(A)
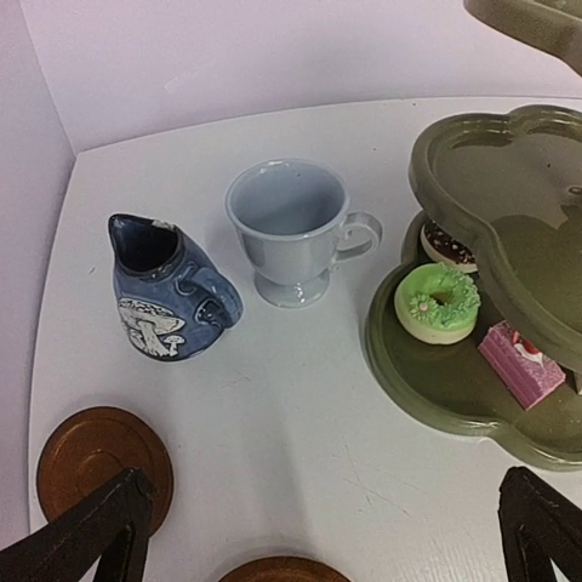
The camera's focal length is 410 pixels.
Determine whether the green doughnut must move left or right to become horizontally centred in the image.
Left
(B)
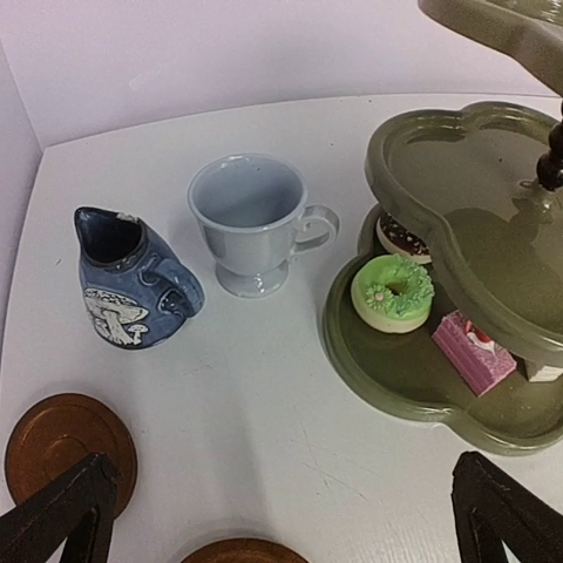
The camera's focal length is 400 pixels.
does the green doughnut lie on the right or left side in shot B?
Right
